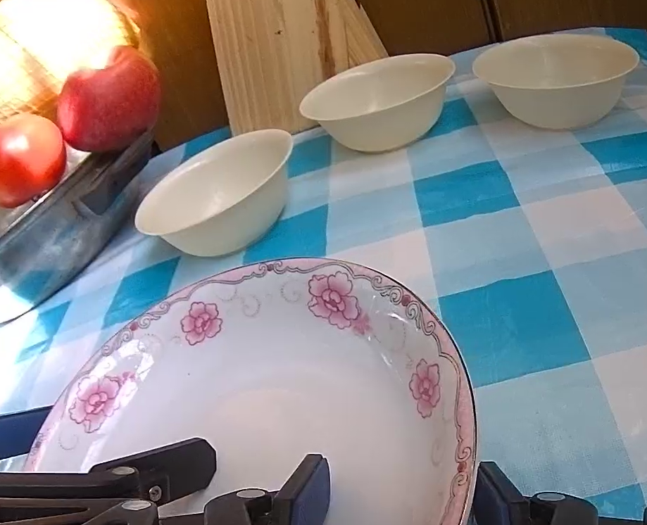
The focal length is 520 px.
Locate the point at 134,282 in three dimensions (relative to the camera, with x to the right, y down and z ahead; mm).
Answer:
(-141, 11, 374)

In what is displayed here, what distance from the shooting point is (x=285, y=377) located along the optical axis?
0.191 m

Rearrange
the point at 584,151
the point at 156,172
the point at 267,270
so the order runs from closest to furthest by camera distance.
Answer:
the point at 267,270, the point at 584,151, the point at 156,172

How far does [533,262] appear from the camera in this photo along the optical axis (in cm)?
24.0

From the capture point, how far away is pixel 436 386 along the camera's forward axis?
0.139 metres

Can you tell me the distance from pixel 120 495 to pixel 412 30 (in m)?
0.479

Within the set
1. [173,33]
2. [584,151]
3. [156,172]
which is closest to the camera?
[584,151]

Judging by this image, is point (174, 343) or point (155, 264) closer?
point (174, 343)

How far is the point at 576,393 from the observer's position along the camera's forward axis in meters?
0.178

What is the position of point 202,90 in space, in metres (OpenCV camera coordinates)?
(-0.130, -0.183, 0.528)

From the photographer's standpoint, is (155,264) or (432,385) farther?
(155,264)

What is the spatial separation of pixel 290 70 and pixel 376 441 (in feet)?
1.185

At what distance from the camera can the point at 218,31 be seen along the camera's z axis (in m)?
0.414

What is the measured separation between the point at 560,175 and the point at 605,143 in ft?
0.159

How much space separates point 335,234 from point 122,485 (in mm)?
211

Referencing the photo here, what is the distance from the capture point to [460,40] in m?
0.486

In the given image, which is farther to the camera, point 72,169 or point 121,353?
point 72,169

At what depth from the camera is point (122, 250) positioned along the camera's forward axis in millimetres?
426

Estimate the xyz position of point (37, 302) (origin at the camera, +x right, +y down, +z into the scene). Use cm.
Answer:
(-25.1, 2.5, 41.2)

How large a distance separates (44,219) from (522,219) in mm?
336

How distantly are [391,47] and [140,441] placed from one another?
436 millimetres

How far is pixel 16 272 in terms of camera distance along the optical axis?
373mm

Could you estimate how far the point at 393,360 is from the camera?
16.3cm
